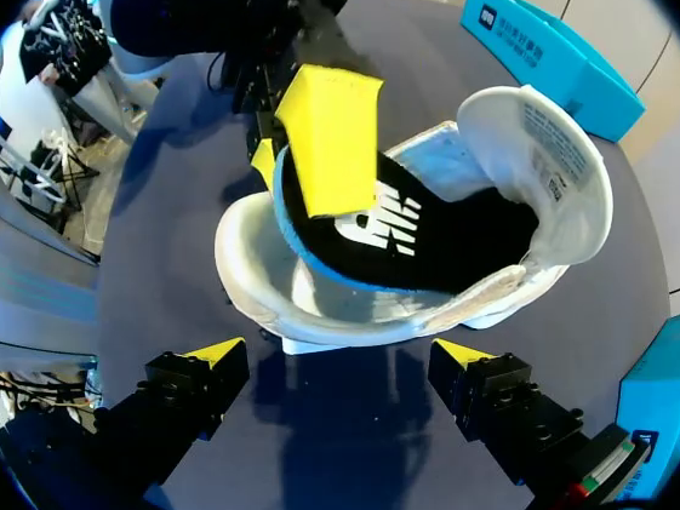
Estimate depth: point (x=283, y=412). Reply in plain English. It's roughly 16.9cm from the lens.
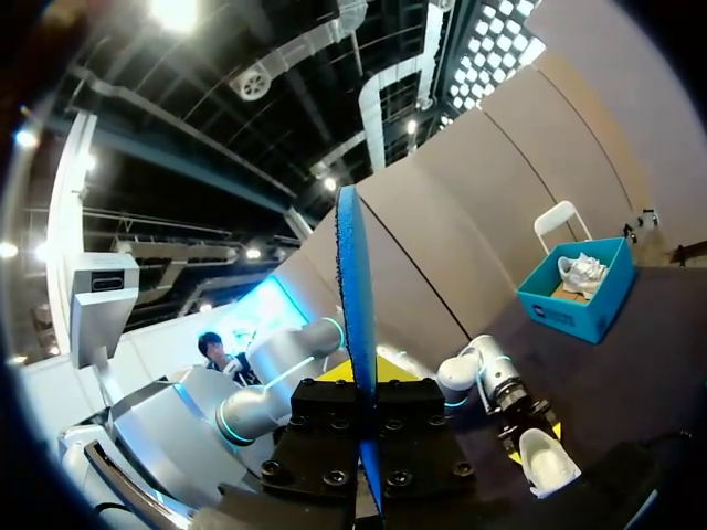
Estimate depth: point (x=224, y=181). Reply in plain English. It's roughly 387.4cm from the lens.
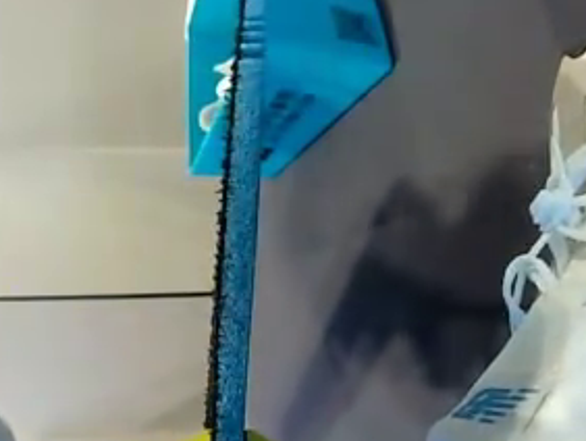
Estimate depth: point (x=196, y=263). Reply in plain English. It's roughly 165.8cm from the lens.
